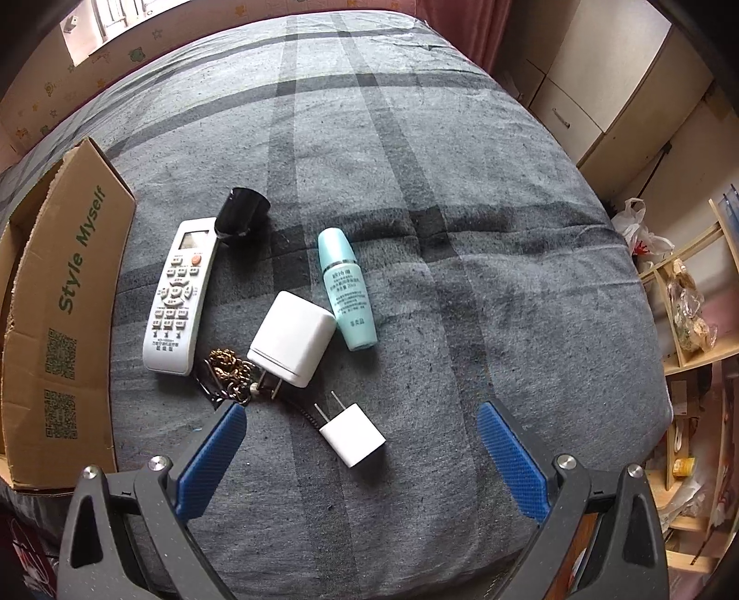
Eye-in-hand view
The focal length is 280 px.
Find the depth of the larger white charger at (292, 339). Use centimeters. 16.7 centimeters
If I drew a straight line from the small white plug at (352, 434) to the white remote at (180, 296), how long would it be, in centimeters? 15.9 centimeters
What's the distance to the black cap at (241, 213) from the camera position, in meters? 0.189 meters
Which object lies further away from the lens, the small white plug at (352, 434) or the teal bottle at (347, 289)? The teal bottle
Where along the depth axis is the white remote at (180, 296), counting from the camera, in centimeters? 18.2 centimeters
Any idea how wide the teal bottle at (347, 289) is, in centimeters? 2.5 centimeters
